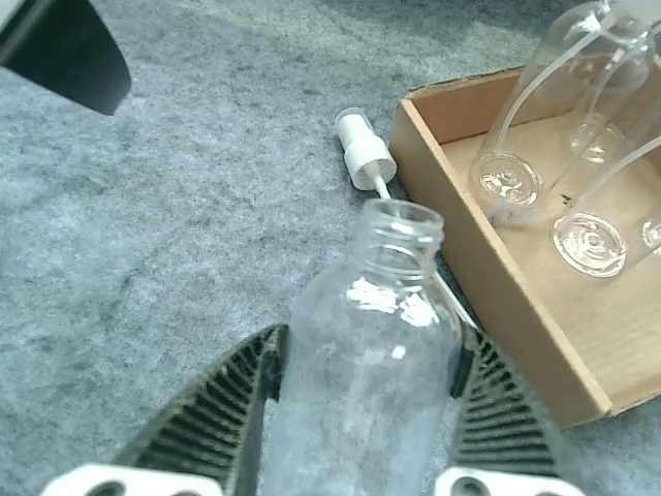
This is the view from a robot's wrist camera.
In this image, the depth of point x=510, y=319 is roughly 18cm.
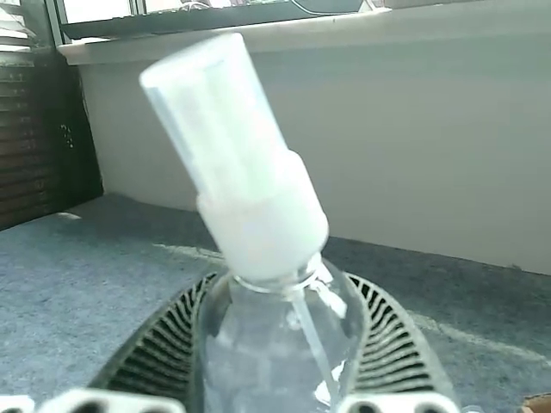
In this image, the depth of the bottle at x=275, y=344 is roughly 9cm.
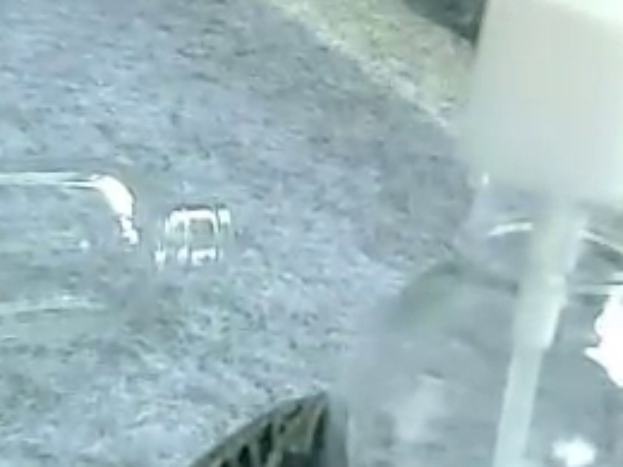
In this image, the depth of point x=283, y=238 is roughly 31cm.
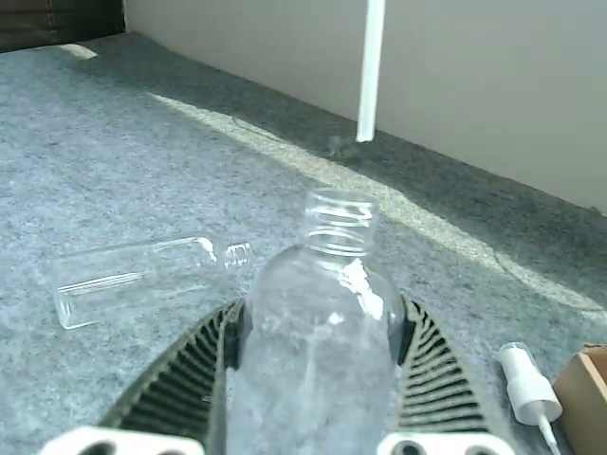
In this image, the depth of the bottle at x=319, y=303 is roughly 10cm.
